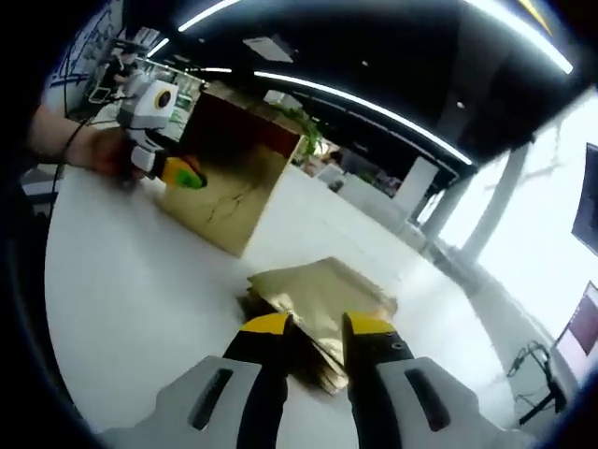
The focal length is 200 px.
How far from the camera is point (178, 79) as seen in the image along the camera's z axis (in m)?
3.616

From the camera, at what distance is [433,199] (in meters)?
5.051

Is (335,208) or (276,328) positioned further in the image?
(335,208)

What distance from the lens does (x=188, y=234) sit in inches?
8.01

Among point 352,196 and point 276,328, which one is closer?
point 276,328

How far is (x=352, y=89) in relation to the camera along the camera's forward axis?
11.314ft

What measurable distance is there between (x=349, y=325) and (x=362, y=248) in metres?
0.432

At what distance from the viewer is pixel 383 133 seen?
4.676m

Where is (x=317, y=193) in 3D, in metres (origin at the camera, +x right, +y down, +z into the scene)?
(0.009, -0.134, 0.852)

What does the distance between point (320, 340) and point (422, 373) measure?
0.324 feet

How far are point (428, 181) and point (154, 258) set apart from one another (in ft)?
18.616

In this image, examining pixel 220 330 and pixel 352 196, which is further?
pixel 352 196

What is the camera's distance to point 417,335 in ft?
0.887

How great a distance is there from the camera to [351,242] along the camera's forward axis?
513 millimetres

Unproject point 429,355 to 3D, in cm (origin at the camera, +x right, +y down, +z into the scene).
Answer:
(18.3, 21.1, 22.7)

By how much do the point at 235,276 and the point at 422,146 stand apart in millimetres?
5310

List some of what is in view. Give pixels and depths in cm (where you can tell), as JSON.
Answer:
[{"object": "mask box", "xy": [231, 193], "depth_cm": 19.7}, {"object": "table", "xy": [140, 308]}]

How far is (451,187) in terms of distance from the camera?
15.651 feet
